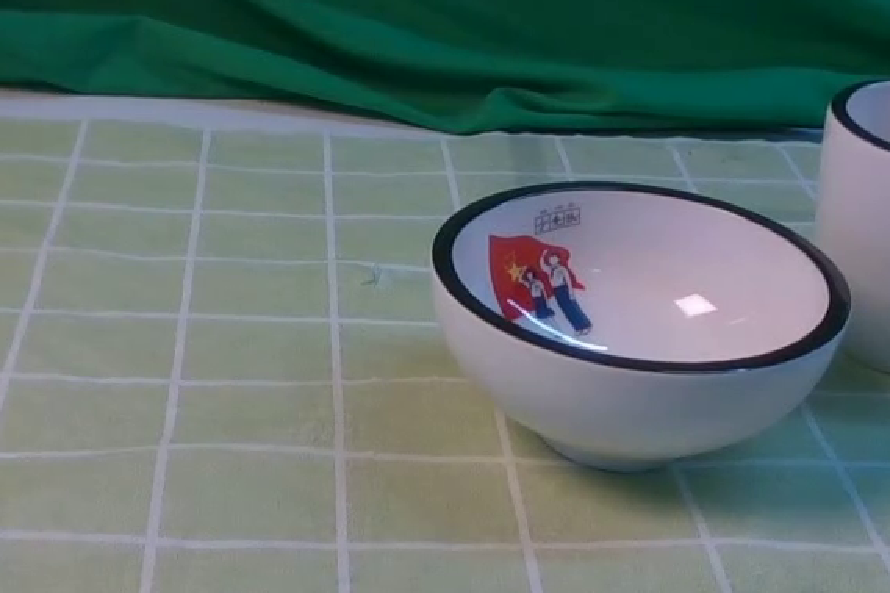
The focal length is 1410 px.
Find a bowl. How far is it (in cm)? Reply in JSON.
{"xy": [638, 310], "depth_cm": 42.7}
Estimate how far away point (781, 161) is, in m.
0.583
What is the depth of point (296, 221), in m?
0.506
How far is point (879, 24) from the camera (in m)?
0.607
